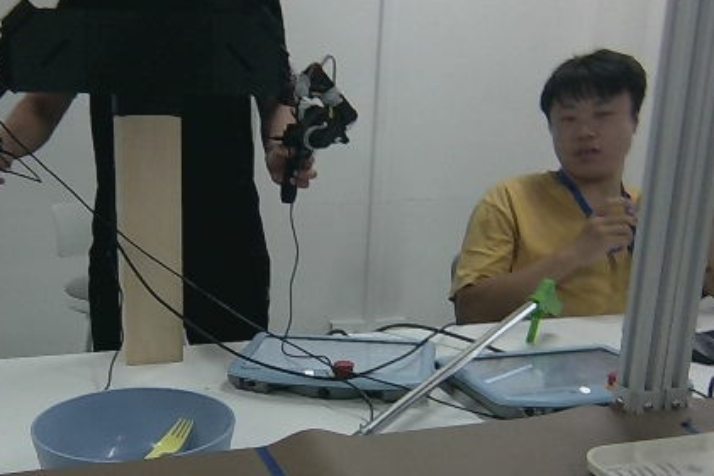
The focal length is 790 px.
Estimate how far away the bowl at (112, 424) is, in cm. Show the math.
Actual span ≈ 19.5 cm
Opposite edges: (33, 435), (233, 412)
Span in the image = √((233 − 33)² + (435 − 412)²) = 201 px
Depth = focal length × actual span / span in the image = 790 × 19.5 / 201 = 76.6 cm
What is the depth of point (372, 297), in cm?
275.8
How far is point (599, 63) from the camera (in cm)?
156.8
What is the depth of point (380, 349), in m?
1.225
